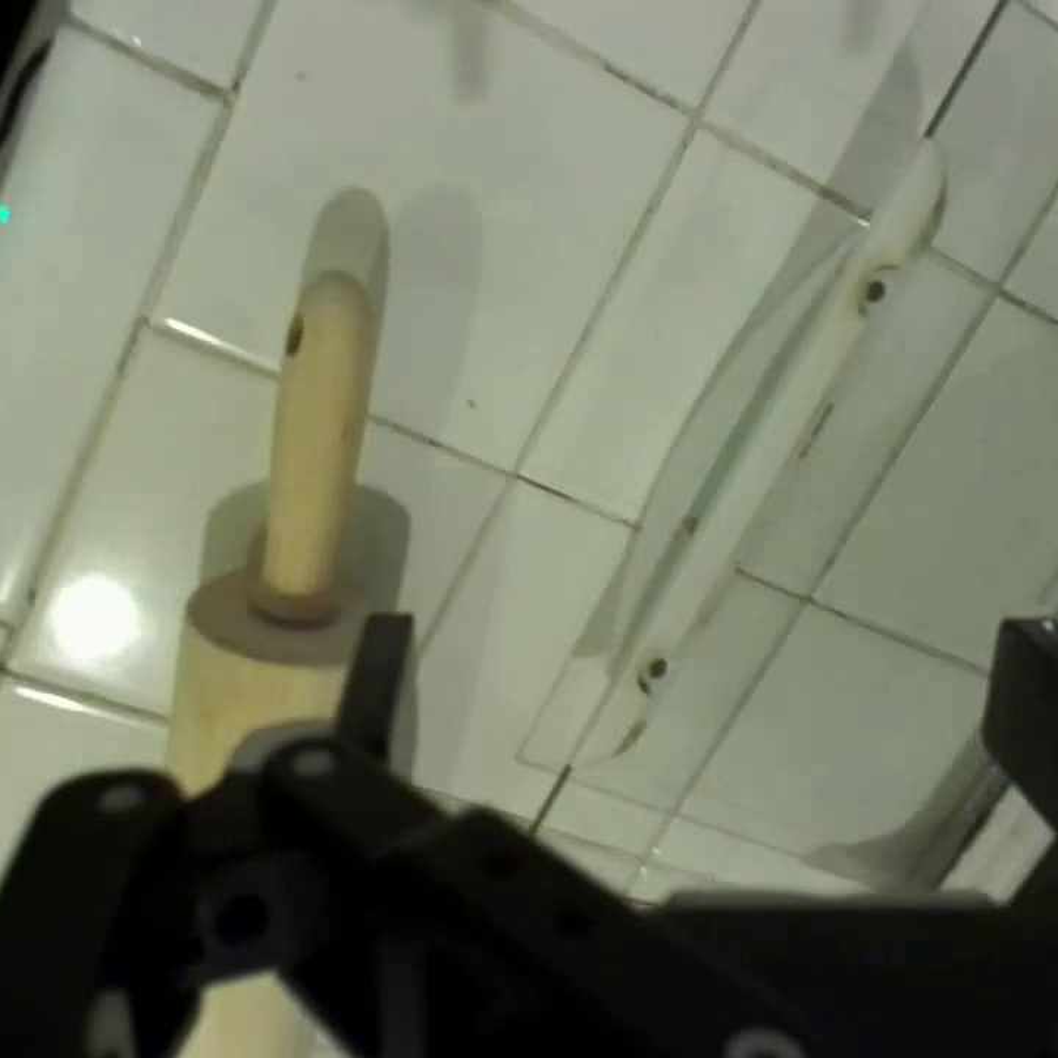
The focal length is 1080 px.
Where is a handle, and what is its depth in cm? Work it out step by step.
Position in the image: (332, 328)
Edge pixels: (294, 621), (339, 271)
Span in the image = √((339 − 294)² + (621 − 271)²) = 353 px
Physical span ≈ 9.0 cm
Depth = focal length × physical span / span in the image = 1080 × 9.0 / 353 = 27.5 cm
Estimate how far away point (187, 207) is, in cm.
27.2
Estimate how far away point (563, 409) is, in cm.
31.6
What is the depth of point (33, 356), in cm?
27.8
